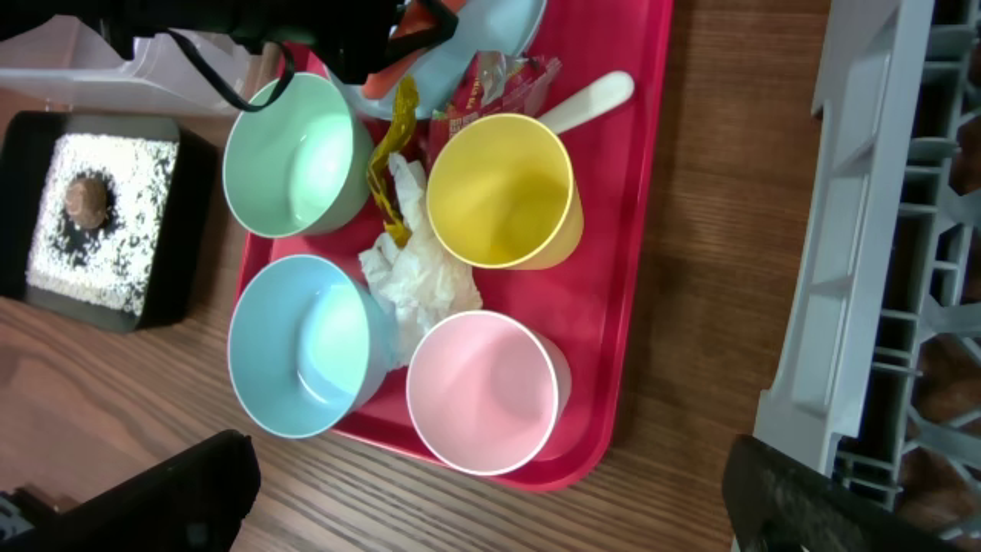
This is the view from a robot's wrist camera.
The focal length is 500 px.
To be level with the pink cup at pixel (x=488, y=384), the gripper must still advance 17.9 cm.
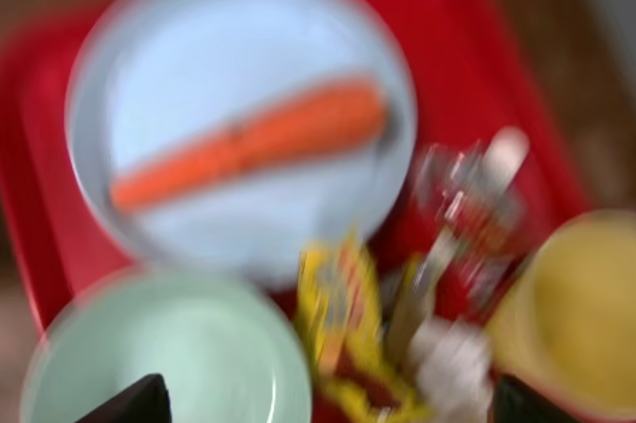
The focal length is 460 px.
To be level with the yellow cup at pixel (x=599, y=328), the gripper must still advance 10.9 cm.
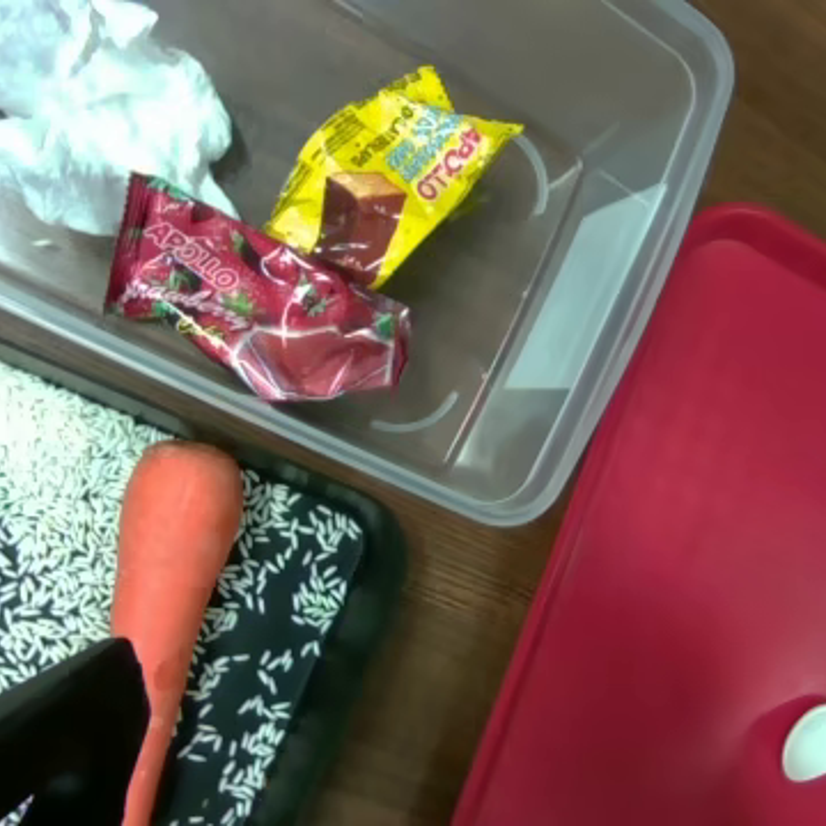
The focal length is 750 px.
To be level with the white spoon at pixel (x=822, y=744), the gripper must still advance 18.1 cm.
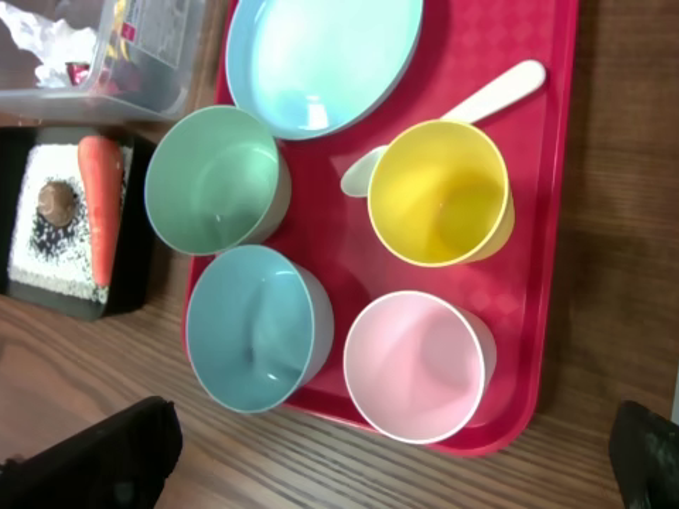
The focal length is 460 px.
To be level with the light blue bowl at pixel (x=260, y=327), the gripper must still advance 24.8 cm.
